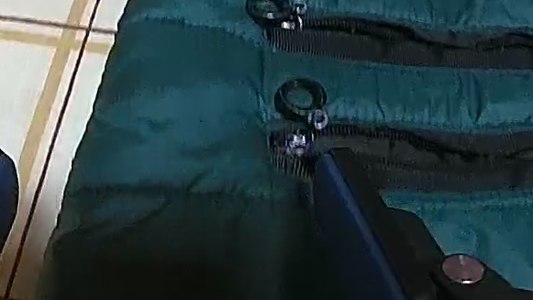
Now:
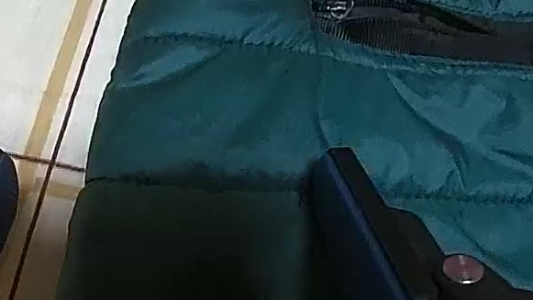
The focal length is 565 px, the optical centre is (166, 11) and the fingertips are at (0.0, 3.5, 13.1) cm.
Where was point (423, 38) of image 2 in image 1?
[390, 173]
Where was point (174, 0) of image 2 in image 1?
[118, 146]
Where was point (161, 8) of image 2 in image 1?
[104, 154]
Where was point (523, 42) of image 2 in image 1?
[503, 165]
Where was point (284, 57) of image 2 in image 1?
[235, 202]
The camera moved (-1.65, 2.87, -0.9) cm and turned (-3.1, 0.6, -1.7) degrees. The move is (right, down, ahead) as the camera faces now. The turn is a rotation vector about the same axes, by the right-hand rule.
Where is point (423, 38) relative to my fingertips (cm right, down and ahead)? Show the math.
Same point in image 1: (390, 173)
Lens distortion: too large to triangulate
Depth by eye ~ 15.0 cm
Right of the camera ~ 7.4 cm
Down from the camera ~ 0.8 cm
From the fingertips = (right, down, depth) - fingertips = (7.4, 0.8, 15.0) - (0.0, 3.5, 13.1) = (7.4, -2.7, 1.9) cm
Would the fingertips close on that exact spot? no
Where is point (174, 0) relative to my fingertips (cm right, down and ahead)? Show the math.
Same point in image 1: (118, 146)
Lens distortion: small
Corrected for the turn = (118, 146) rotated by (3.1, -0.6, 1.7) degrees = (109, 113)
Shift in y = 113 - 0 = 113 px
Pixels from centre = 113 - 11 = 102 px
Depth = (focal length * move down - pixels from centre * move ahead) / shift = (565 * 2.87 - 102 * (-0.9)) / 113 = (1621.55 - (-91.8)) / 113 = 1713.35 / 113 = 15.2 cm
Right of the camera = (x - centre x) * depth / focal length = (174 - 166) * 15.2 / 565 = 0.2 cm
Down from the camera = (y - centre y) * depth / focal length = (0 - 11) * 15.2 / 565 = -0.3 cm
From the fingertips = (right, down, depth) - fingertips = (0.2, -0.3, 15.2) - (0.0, 3.5, 13.1) = (0.2, -3.8, 2.1) cm
Would the fingertips close on that exact spot? no
